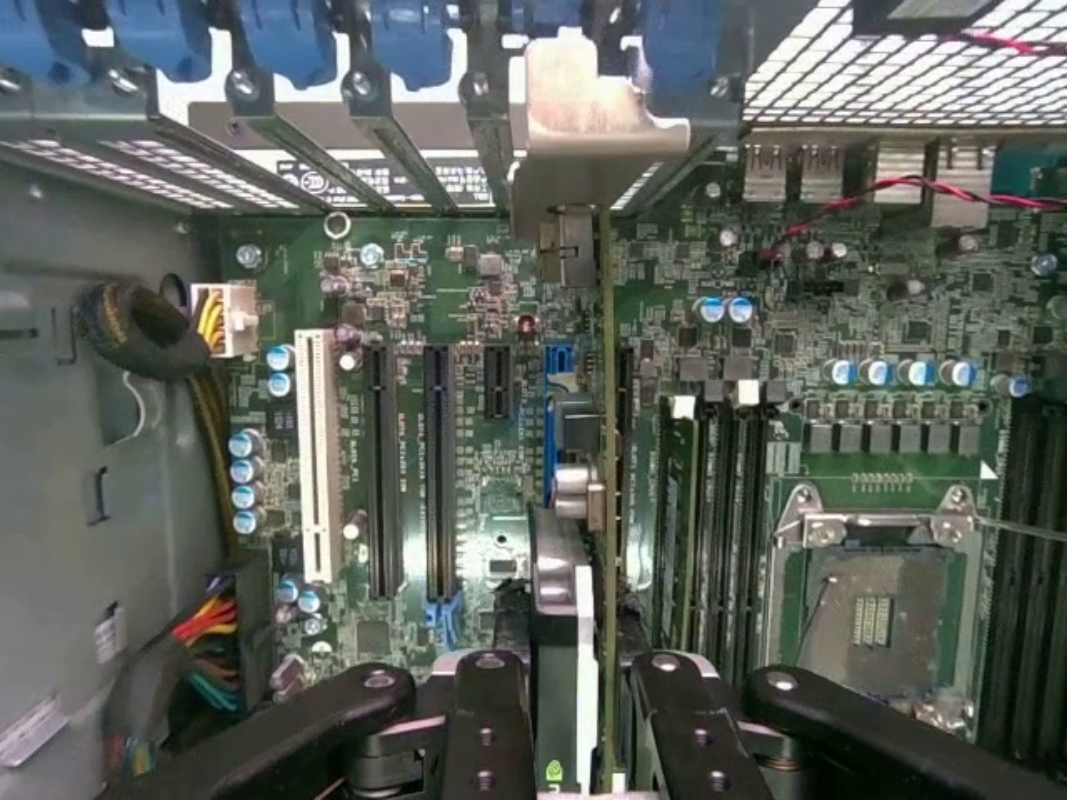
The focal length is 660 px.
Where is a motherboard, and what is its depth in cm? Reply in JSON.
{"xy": [812, 387], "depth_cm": 22.7}
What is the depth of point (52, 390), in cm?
15.6
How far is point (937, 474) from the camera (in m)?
0.231
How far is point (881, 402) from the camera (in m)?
0.228
